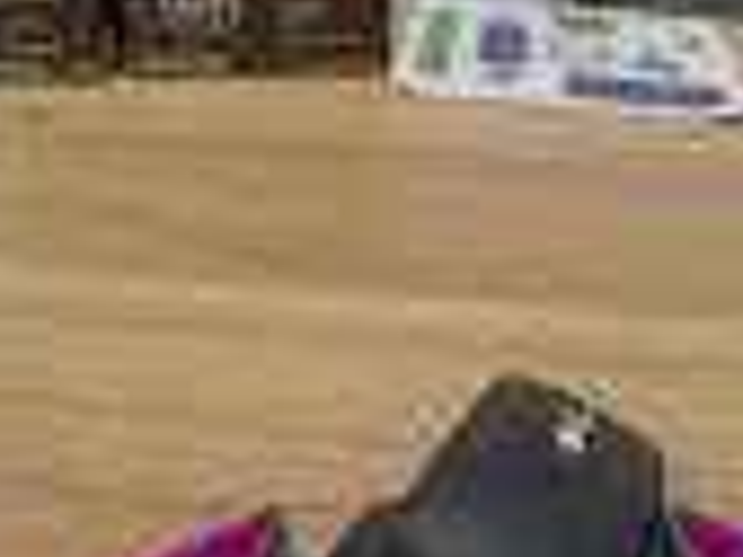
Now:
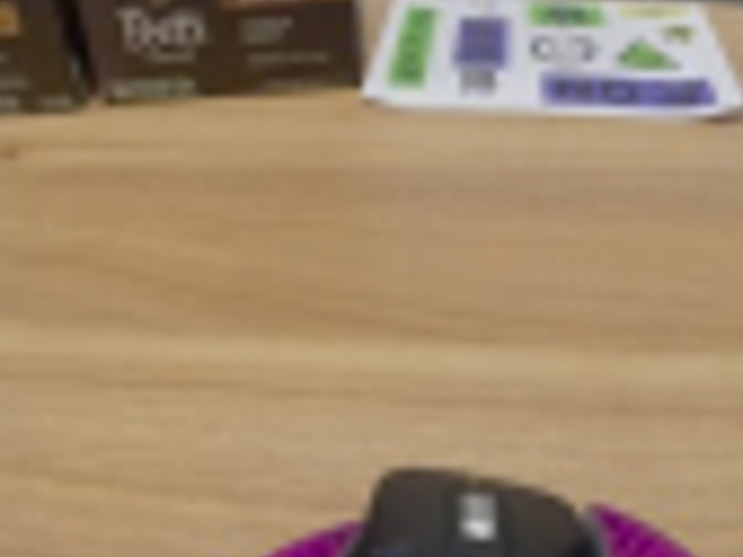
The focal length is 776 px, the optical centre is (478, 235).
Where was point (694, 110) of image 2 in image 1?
[706, 110]
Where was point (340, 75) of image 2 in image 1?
[368, 61]
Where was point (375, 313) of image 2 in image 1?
[404, 271]
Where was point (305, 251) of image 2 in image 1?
[334, 214]
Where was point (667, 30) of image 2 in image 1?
[680, 42]
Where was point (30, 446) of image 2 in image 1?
[49, 380]
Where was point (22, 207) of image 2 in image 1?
[48, 164]
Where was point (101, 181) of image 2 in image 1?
[130, 144]
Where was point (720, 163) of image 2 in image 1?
[733, 158]
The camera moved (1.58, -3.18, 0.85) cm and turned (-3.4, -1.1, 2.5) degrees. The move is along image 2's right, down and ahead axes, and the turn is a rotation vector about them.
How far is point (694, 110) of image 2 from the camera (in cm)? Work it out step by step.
Same point in image 1: (706, 110)
Lens distortion: too large to triangulate
Estimated depth ≈ 38.9 cm
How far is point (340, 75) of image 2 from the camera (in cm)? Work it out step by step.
Same point in image 1: (368, 61)
Lens distortion: small
Without the rotation = (368, 61) rotated by (3.4, 1.1, -2.5) degrees = (373, 17)
Parallax in y = 17 − 75 = -58 px
Pixels from centre = 17 − 235 = -218 px
Depth = (focal length × move down − pixels from centre × move ahead) ÷ parallax = (776 × (-3.18) − (-218) × 0.85) ÷ (-58) = (-2467.68 − (-185.3)) ÷ (-58) = -2282.38 ÷ (-58) = 39.4 cm
